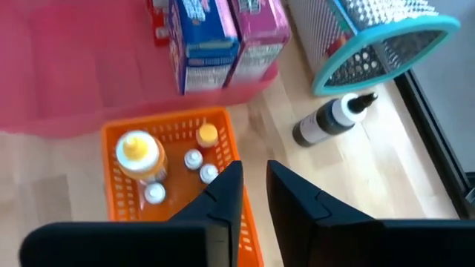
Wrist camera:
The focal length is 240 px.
**Question:** Would sliding the yellow-topped squeeze bottle at column 141, row 155 a little leftward in the image bring it nearer to the dark bottle at column 334, row 119?
**Answer:** no

**Question:** If a scanner moves across this frame right to left, which of the yellow-topped squeeze bottle at column 141, row 155 or the dark bottle at column 334, row 119 gets scanned earlier?
**Answer:** the dark bottle

